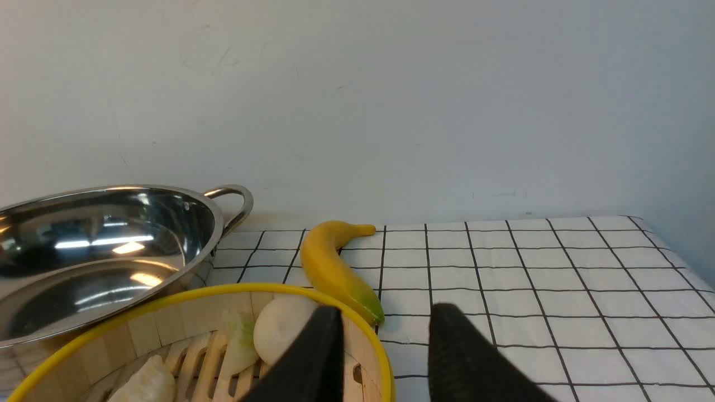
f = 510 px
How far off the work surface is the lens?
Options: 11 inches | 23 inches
11 inches
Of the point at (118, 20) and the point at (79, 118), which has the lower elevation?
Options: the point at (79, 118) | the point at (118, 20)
the point at (79, 118)
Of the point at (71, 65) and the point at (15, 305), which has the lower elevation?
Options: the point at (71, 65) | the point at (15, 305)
the point at (15, 305)
